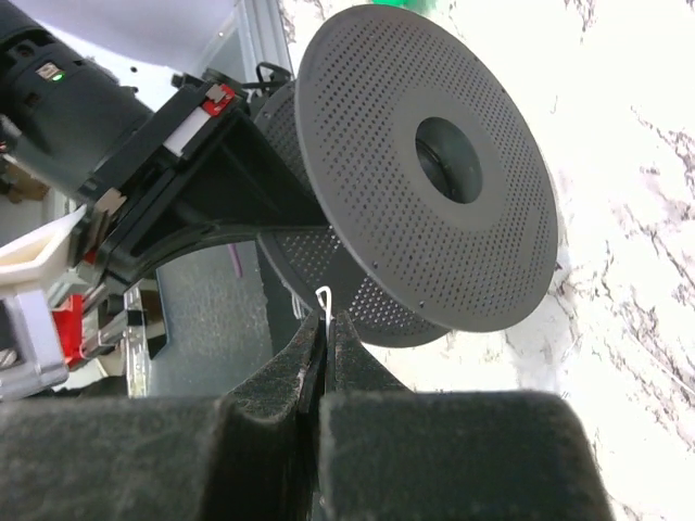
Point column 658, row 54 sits 277 millimetres from the camera.
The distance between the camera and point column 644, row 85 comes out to 280 millimetres.
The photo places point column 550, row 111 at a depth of 321 millimetres.
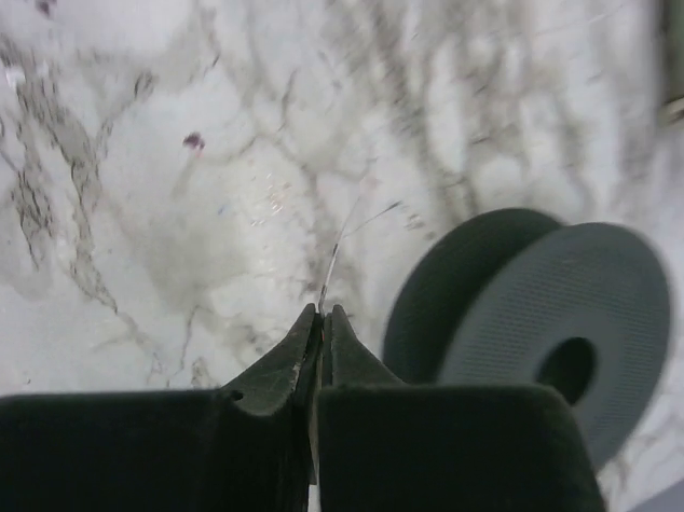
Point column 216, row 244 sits 232 millimetres from the camera.
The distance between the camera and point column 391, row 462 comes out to 30 millimetres.
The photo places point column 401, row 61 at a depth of 246 millimetres.
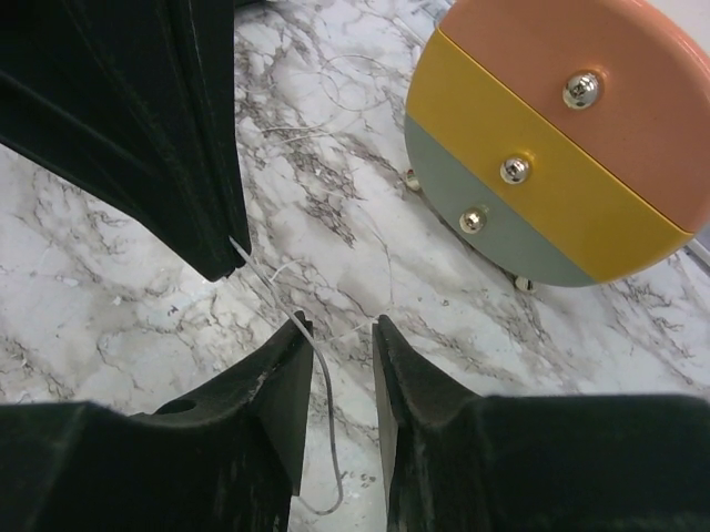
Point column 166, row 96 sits 92 millimetres from the camera.
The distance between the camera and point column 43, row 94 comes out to 98 millimetres.
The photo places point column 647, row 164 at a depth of 260 millimetres.
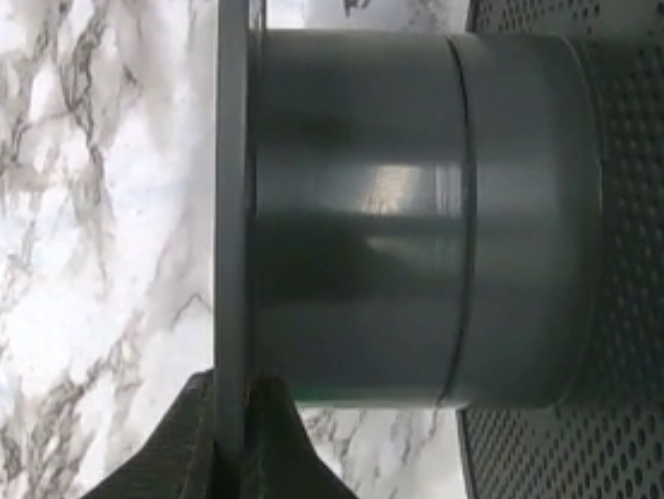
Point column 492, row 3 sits 227 millimetres from the camera.
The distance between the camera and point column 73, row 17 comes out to 345 millimetres.
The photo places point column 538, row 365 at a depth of 175 millimetres.
